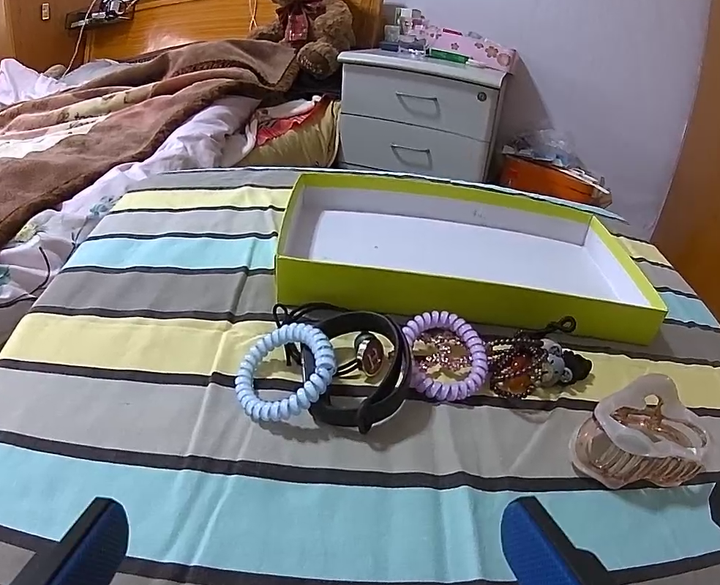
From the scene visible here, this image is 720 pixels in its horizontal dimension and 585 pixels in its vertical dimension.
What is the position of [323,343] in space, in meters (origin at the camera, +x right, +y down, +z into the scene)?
(-0.017, 0.024, 0.208)

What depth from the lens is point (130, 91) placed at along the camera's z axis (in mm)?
1001

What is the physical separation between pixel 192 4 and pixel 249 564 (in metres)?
1.952

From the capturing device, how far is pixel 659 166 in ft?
4.082

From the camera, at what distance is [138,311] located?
10.23 inches

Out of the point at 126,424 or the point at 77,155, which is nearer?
the point at 126,424

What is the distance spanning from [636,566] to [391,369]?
156 millimetres

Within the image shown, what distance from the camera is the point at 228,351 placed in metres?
0.237

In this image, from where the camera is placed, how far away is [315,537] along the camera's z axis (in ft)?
0.515

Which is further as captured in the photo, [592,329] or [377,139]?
[377,139]

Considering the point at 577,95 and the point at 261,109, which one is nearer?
the point at 261,109

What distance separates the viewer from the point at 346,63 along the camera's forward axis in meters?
1.038

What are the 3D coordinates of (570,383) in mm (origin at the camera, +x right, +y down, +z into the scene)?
(126, 49, 243)

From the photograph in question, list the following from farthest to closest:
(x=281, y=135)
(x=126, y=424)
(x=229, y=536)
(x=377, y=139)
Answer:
(x=377, y=139) → (x=281, y=135) → (x=126, y=424) → (x=229, y=536)

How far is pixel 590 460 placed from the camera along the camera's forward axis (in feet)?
0.617

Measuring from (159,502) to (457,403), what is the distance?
15.4 cm

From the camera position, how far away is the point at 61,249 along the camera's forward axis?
47.2cm

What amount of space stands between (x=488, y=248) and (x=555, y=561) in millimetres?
311

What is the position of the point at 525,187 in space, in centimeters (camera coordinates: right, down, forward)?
(49.2, -32.3, 125.7)

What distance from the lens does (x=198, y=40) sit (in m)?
1.542

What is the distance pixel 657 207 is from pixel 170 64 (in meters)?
1.617

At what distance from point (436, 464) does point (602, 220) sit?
1.381ft

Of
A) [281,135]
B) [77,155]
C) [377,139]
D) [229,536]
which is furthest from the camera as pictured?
[377,139]
